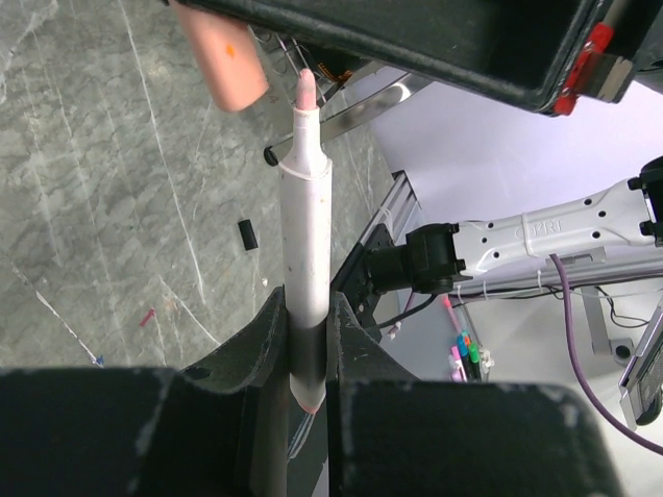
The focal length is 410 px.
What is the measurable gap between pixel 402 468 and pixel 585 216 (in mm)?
471

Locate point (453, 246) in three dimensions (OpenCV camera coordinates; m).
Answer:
(0.152, -0.003, 0.506)

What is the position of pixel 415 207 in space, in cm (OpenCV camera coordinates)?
(17.1, -8.3, 83.3)

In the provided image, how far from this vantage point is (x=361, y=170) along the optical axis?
0.67 metres

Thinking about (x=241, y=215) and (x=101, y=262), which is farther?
(x=241, y=215)

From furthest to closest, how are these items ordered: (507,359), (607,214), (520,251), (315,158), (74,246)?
1. (507,359)
2. (520,251)
3. (607,214)
4. (74,246)
5. (315,158)

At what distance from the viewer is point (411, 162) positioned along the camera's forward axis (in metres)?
0.81

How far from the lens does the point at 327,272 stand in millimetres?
109

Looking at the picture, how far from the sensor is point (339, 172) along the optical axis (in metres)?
0.61

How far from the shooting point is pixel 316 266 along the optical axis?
0.338 feet

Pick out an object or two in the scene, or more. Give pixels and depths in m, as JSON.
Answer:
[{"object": "counter", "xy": [102, 205], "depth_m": 0.300}, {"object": "pen", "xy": [309, 237], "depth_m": 0.098}, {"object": "white arm link", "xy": [550, 222], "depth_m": 0.442}]

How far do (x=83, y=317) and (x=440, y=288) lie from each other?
394 mm

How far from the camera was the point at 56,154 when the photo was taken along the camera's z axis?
280 mm

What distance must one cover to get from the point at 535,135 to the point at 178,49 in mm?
585

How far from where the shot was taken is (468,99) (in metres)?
0.70

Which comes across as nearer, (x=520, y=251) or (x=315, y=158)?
(x=315, y=158)

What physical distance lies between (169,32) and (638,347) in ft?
2.42

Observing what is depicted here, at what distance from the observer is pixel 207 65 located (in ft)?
0.26
